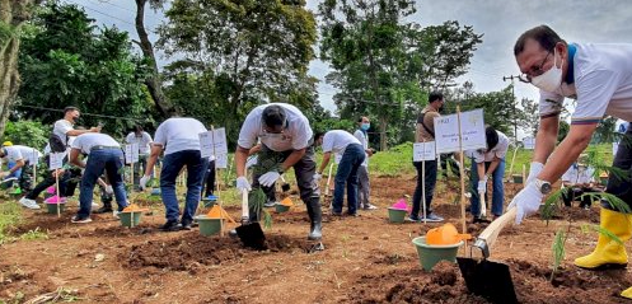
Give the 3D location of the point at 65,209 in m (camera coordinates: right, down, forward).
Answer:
(-4.85, 1.14, 9.25)

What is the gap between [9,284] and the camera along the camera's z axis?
3909 millimetres

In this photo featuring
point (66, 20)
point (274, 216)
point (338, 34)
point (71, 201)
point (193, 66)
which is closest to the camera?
point (274, 216)

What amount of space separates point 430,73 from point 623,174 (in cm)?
3605

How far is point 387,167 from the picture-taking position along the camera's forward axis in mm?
17169

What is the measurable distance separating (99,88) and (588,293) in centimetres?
1829

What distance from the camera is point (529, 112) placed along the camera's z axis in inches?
1366

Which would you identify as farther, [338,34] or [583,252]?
[338,34]

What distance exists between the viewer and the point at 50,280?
12.9 feet

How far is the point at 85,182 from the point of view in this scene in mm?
7345

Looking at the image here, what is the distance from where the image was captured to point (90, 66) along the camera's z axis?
17346 mm

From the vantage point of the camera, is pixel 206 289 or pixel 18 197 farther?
pixel 18 197

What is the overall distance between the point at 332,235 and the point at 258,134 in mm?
1513

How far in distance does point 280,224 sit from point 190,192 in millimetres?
1358

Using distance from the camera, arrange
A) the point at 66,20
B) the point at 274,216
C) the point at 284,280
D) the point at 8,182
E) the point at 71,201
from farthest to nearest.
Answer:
the point at 66,20 → the point at 8,182 → the point at 71,201 → the point at 274,216 → the point at 284,280

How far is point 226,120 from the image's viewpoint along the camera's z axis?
83.7 ft

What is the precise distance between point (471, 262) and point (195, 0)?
78.1 feet

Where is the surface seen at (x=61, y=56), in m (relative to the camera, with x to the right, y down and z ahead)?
(-8.61, -3.25, 16.42)

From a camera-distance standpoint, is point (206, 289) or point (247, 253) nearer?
point (206, 289)

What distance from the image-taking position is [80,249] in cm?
523

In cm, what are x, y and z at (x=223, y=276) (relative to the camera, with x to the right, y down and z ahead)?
(-75, 104, 372)

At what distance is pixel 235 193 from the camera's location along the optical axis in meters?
11.0

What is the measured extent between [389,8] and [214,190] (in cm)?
2522
